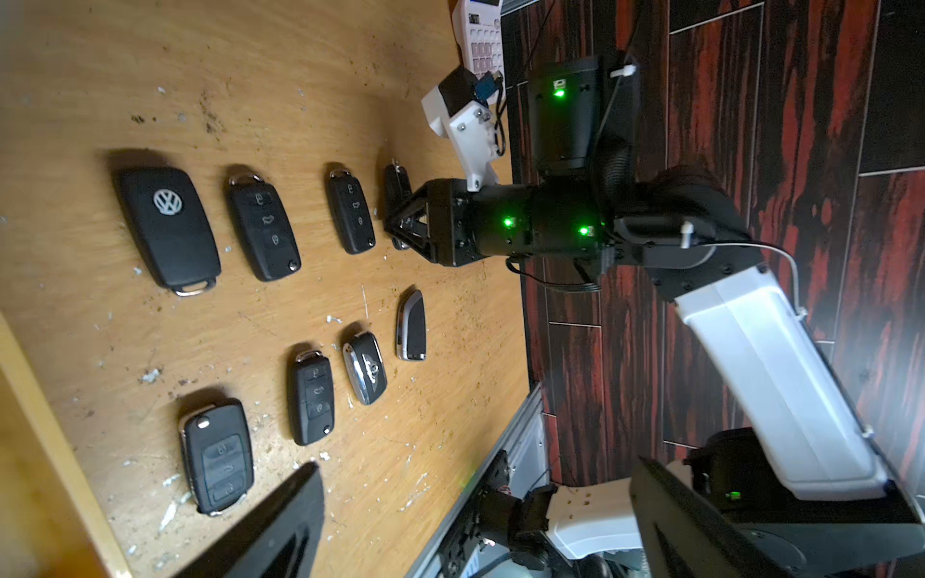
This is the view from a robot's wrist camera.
Determine if the end effector, advanced 40 cm along its pointing direction, would still be short of the key at pixel x=396, y=182.

nope

The gripper must shift which way to line up with the key at pixel x=396, y=182, left or right? Use a full sentence.

The key at pixel x=396, y=182 is positioned to the gripper's left.

